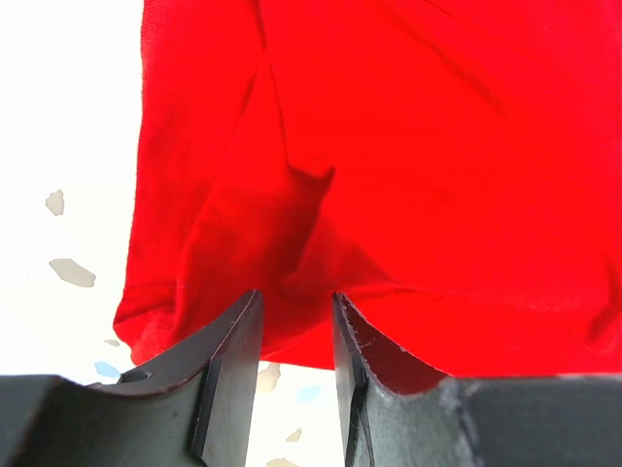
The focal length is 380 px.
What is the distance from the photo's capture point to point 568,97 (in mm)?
148

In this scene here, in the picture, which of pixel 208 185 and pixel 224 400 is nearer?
pixel 224 400

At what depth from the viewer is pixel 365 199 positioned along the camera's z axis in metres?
0.163

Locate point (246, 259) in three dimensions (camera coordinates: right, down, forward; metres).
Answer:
(-0.031, 0.010, 0.163)

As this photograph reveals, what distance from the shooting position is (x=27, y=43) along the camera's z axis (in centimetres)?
14.0

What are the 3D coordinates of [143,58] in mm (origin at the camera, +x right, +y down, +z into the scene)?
(-63, -64, 135)

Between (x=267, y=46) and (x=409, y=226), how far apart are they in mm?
93

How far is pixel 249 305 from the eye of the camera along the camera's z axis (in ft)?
0.404

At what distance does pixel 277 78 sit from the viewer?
14.3cm

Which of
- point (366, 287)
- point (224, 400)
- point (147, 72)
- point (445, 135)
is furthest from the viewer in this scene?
point (366, 287)

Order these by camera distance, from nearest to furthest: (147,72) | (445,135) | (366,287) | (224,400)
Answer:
1. (224,400)
2. (147,72)
3. (445,135)
4. (366,287)

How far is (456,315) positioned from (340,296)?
8.1cm

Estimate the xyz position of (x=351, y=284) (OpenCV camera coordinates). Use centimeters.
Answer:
(1.6, 2.2, 17.5)

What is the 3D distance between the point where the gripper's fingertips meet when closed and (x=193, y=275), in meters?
0.044

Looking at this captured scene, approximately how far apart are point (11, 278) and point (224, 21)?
14.9 centimetres

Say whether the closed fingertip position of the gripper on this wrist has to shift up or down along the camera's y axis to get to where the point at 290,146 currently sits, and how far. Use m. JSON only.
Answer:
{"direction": "up", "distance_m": 0.060}

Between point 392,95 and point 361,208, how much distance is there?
0.047m

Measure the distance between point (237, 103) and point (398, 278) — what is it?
102mm

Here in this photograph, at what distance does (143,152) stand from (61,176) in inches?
1.77

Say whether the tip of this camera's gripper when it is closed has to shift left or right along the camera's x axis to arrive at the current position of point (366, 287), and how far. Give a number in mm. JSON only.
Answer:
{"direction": "right", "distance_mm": 31}

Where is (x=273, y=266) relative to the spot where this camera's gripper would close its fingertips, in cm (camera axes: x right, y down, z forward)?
(-1.1, -1.1, 2.1)

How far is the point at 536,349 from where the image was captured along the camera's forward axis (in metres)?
0.195

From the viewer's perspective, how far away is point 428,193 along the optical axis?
0.540ft

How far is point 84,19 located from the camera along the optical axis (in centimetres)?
13.9

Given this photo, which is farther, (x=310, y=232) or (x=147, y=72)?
(x=310, y=232)

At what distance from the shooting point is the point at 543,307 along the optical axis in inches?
7.15

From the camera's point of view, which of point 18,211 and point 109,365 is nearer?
point 18,211
